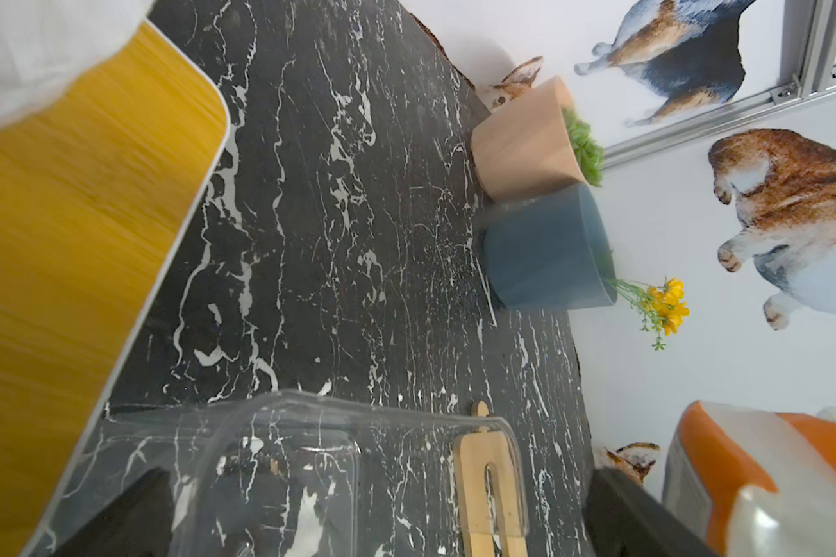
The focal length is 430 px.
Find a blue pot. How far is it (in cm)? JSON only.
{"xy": [548, 261], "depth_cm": 46.4}
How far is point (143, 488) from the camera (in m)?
0.085
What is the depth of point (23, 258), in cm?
8.6
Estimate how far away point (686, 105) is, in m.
0.742
